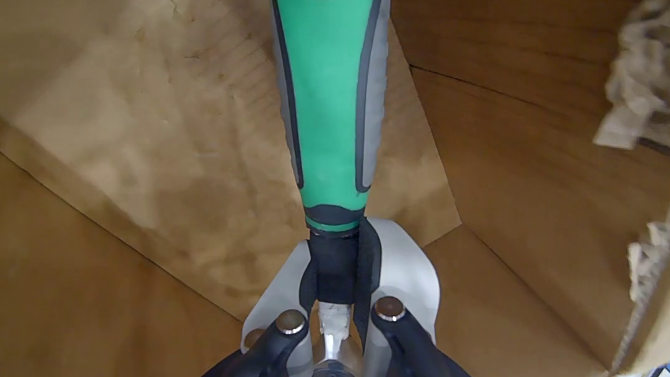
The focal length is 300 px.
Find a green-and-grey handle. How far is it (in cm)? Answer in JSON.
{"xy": [331, 15], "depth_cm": 6.3}
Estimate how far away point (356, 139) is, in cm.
8.2
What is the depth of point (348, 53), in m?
0.067
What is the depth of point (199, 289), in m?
0.241
